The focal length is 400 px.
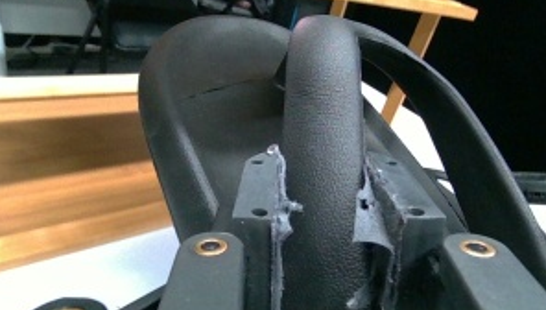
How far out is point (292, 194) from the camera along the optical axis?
9.7cm

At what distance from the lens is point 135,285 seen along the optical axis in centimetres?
26.2

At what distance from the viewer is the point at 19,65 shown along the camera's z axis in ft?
5.598

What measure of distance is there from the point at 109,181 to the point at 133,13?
1139mm

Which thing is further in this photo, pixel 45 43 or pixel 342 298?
pixel 45 43

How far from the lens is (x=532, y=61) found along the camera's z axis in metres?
1.069

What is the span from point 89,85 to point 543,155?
115.0cm

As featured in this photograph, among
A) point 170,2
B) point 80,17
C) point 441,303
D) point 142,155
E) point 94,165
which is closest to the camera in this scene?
point 441,303

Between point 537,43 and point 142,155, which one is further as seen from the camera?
point 537,43

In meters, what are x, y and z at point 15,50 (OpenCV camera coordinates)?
(-1.051, -0.425, 1.679)

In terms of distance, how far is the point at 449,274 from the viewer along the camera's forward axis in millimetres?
66

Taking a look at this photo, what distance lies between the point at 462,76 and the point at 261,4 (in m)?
1.254

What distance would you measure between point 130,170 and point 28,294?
0.133 metres

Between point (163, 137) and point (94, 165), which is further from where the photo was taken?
point (94, 165)

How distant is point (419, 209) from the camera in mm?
79

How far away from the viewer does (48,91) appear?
421 millimetres

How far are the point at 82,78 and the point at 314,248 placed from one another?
0.479 m

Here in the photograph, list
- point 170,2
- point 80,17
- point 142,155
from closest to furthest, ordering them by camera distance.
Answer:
1. point 142,155
2. point 170,2
3. point 80,17

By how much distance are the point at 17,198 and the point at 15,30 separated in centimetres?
153.4

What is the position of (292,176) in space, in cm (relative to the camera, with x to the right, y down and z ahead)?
(0.5, 0.5, 10.2)

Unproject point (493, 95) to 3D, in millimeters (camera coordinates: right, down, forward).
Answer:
(648, -176, 1153)

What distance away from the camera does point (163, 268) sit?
0.278 meters

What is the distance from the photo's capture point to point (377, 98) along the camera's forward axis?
2.263 ft
